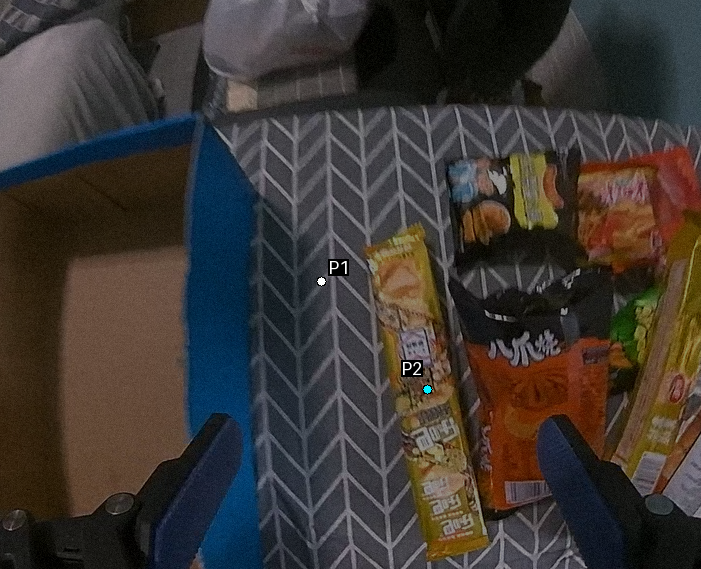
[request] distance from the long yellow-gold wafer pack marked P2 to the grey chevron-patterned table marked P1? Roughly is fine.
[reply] 11 centimetres
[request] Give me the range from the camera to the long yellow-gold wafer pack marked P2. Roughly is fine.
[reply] 24 centimetres
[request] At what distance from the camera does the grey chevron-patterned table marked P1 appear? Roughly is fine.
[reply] 29 centimetres
